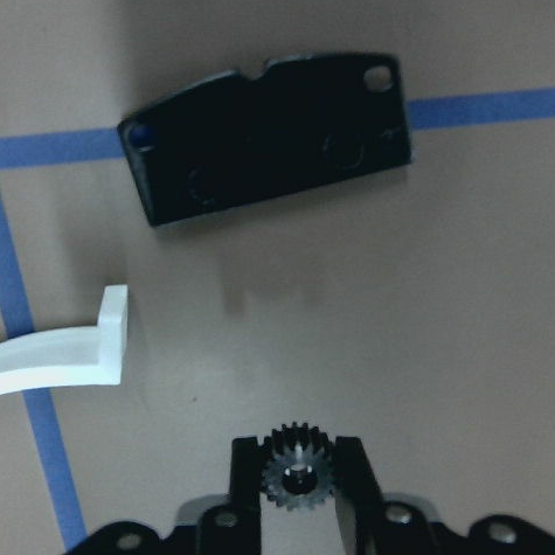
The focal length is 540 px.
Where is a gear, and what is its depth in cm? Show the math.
Position in the image: (296, 476)
Endpoints: (265, 466), (332, 466)
Size in pixels = 332 - 265 = 67 px
Actual size: about 1.7 cm
Depth = focal length * actual size / size in pixels = 540 * 1.7 / 67 = 13.7 cm
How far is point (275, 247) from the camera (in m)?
0.191
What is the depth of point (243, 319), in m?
0.199
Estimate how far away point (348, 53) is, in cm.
16.4
